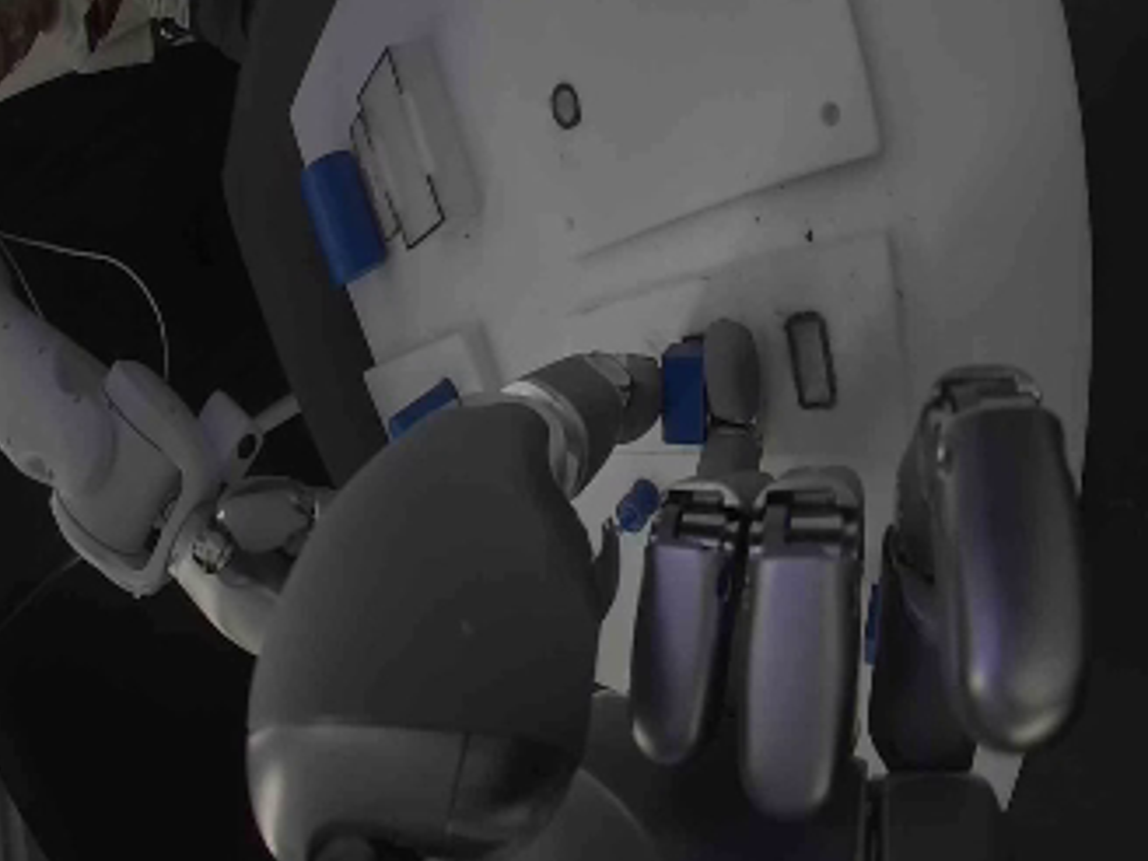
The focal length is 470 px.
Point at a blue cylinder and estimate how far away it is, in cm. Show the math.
Position in the image: (337, 197)
Endpoints: (324, 159), (361, 275)
Span in pixels = sqrt((361 - 324)^2 + (275 - 159)^2) = 122 px
Real span: about 5.7 cm
Distance = focal length * real span / span in pixels = 470 * 5.7 / 122 = 22.0 cm
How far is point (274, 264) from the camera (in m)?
0.411
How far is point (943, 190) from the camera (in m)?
0.091
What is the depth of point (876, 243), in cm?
10.0
